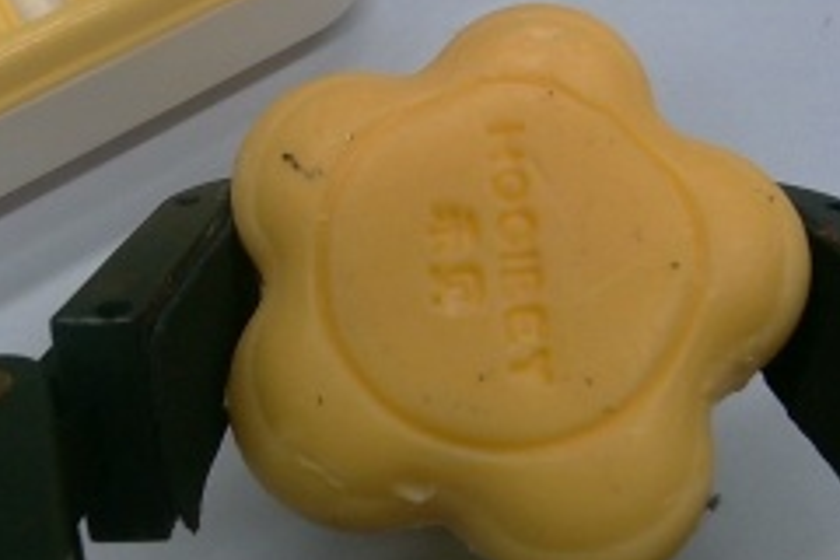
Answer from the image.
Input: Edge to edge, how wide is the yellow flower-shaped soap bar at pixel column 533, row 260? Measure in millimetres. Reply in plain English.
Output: In reality, the yellow flower-shaped soap bar at pixel column 533, row 260 is 52 mm wide.
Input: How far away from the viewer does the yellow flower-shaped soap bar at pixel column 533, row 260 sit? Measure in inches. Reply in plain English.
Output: The yellow flower-shaped soap bar at pixel column 533, row 260 lies at roughly 2.5 in from the camera.
